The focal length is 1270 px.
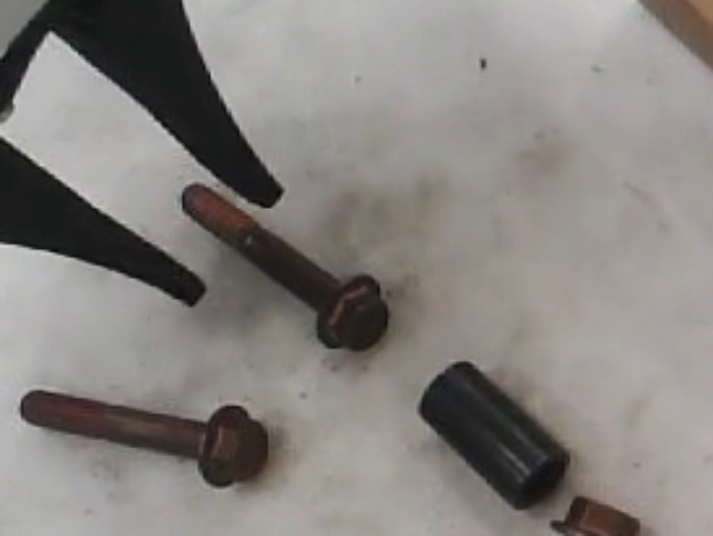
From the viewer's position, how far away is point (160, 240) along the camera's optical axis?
0.356 metres

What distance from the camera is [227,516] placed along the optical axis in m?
0.317

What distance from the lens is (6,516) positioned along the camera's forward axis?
1.126ft

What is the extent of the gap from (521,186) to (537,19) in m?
0.048

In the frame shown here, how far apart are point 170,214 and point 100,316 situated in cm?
3.4

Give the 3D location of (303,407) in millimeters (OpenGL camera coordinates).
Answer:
(-13, -35, -320)

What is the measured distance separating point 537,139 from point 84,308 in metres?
0.133

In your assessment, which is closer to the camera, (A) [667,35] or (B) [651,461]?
(B) [651,461]

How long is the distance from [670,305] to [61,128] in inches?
7.53

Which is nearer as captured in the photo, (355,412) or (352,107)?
(355,412)

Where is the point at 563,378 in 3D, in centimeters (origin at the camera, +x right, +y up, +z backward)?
(4.8, -2.6, -29.5)

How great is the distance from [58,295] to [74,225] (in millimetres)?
84

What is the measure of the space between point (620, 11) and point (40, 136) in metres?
0.175

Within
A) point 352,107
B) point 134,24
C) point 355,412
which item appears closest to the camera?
point 134,24

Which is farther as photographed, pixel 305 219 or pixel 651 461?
pixel 305 219

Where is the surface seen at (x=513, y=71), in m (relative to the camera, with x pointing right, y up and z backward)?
(0.041, 0.051, -0.330)

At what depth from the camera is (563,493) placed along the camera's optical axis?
28.5cm

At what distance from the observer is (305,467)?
0.314 metres

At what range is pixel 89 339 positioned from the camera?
0.353 metres

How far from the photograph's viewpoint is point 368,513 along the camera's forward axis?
11.92 inches

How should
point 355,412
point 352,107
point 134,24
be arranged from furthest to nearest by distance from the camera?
point 352,107 > point 355,412 > point 134,24

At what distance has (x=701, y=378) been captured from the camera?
0.925 ft

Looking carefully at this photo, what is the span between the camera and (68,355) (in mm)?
354
